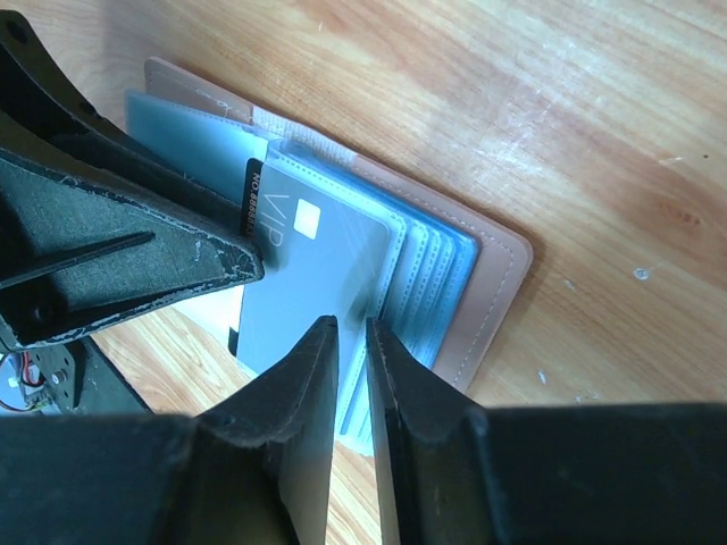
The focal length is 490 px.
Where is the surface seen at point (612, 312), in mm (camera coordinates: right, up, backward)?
(61, -10, -120)

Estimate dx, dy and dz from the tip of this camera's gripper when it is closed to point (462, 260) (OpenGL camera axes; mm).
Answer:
(35, 20, 17)

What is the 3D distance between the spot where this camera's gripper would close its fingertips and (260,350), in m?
0.051

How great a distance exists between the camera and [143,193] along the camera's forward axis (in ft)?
0.491

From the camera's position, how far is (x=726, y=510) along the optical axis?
30 millimetres

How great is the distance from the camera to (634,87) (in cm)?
10.2

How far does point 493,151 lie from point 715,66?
1.86 inches

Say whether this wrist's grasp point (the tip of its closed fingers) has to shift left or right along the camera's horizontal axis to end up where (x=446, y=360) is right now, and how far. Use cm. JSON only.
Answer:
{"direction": "right", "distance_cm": 3.3}

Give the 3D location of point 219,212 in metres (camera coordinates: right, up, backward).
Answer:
(-0.050, 0.021, -0.170)

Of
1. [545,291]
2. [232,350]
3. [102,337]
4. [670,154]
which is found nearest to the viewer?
[670,154]

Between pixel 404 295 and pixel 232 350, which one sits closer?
pixel 404 295

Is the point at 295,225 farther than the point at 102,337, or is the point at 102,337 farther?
the point at 102,337

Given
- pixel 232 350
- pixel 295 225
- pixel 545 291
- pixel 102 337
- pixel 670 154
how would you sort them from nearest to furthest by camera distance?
1. pixel 670 154
2. pixel 545 291
3. pixel 295 225
4. pixel 232 350
5. pixel 102 337

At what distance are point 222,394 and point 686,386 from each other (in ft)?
0.660

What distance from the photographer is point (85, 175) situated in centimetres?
14.3

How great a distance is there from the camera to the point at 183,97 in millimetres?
186

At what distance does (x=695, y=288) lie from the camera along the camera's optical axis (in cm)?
10.8

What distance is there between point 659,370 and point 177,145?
17.1 centimetres

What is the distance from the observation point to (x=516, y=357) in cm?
14.0

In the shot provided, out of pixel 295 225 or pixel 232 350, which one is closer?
pixel 295 225

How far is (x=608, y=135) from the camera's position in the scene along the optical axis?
0.108m

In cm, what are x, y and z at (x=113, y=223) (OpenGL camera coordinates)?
(-7.8, 1.5, -15.1)

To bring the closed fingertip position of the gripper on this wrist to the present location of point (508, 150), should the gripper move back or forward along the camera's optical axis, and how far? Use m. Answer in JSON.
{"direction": "back", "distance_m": 0.027}

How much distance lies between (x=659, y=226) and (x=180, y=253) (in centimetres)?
13.4

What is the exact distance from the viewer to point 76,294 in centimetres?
16.1

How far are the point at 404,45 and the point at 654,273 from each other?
0.084 m

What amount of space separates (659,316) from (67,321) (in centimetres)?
17.4
